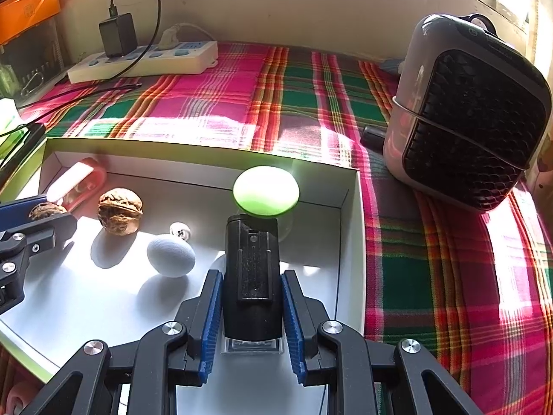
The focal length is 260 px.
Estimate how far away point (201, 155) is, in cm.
15.3
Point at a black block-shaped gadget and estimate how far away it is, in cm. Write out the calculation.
Location: (250, 262)
Edge pixels: (224, 277), (280, 277)
Size in the image = 280 − 224 = 56 px
Actual size ≈ 2.4 cm
Depth = focal length × actual size ÷ size in the image = 260 × 2.4 ÷ 56 = 11.1 cm
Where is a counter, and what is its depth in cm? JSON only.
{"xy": [441, 267], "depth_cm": 13.5}
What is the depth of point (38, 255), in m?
0.140
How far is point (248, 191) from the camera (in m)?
0.131
